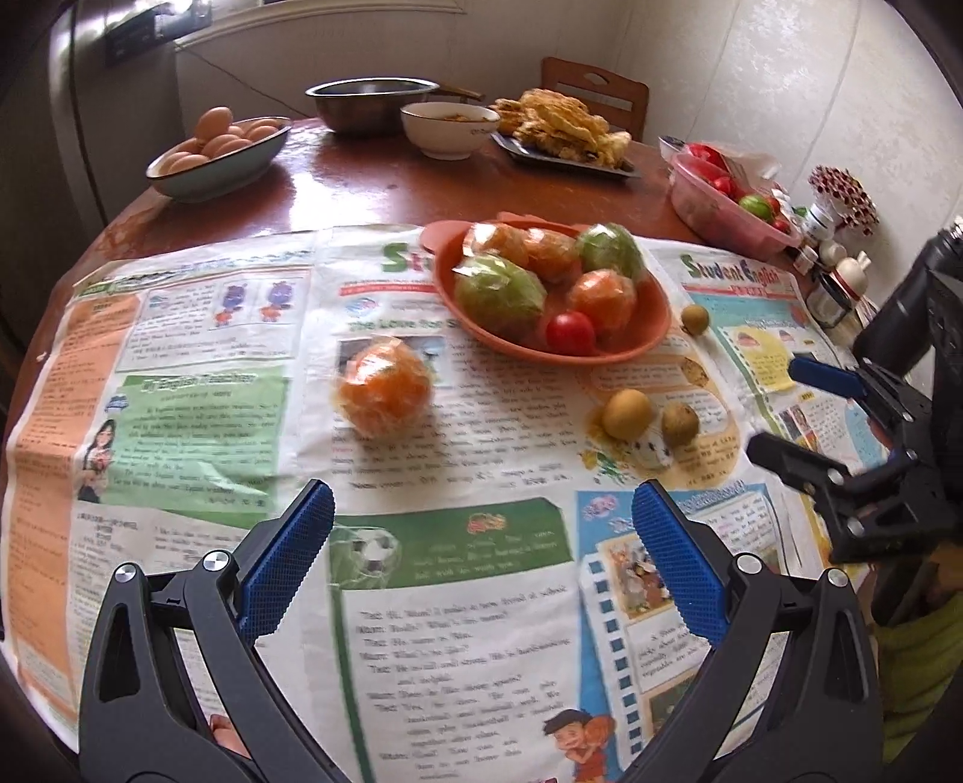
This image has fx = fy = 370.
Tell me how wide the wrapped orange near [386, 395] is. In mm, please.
41 millimeters
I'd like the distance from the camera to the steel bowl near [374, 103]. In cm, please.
34.8 centimeters
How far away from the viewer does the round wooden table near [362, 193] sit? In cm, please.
30.4 centimeters
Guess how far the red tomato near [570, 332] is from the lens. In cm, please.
19.4 centimeters
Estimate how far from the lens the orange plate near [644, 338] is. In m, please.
0.212 meters
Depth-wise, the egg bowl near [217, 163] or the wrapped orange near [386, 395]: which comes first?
the wrapped orange
